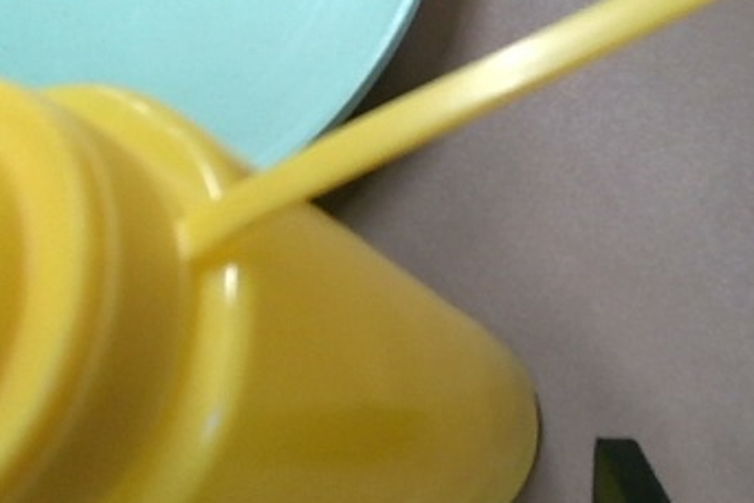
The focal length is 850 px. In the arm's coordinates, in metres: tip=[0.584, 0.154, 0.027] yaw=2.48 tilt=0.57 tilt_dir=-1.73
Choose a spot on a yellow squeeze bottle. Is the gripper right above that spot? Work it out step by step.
Yellow squeeze bottle: pixel (47, 365)
Spot straight below the gripper: (356, 458)
Offset right in the image ≈ 0.021 m, ignoring height (the point only appears left of the landing spot because of the viewpoint)
Offset up in the image ≈ 0.002 m
Image right, in the arm's axes = (cos(yaw), sin(yaw)) = (cos(2.48), sin(2.48)) = (-0.789, 0.614)
Image up, in the arm's axes = (-sin(yaw), cos(yaw)) = (-0.614, -0.789)
Move = offset right × image right + offset up × image up = 0.021 × (-0.789, 0.614) + 0.002 × (-0.614, -0.789) = (-0.018, 0.011) m
Goal = tip + move = (0.584, 0.154) + (-0.018, 0.011) = (0.566, 0.165) m
Length of the move = √((-0.018)² + 0.011²) = 0.021 m
Lined up (within 0.02 m)? 0.021 ≥ 0.02, so no
